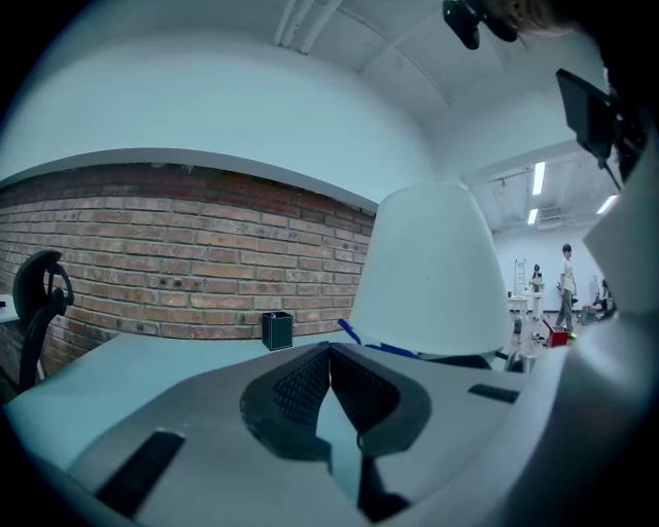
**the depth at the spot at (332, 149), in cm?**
66.2

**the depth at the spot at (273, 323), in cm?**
48.4

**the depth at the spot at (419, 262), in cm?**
13.1

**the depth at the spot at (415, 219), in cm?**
14.3

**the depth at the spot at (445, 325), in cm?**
10.7

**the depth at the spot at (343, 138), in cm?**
71.0

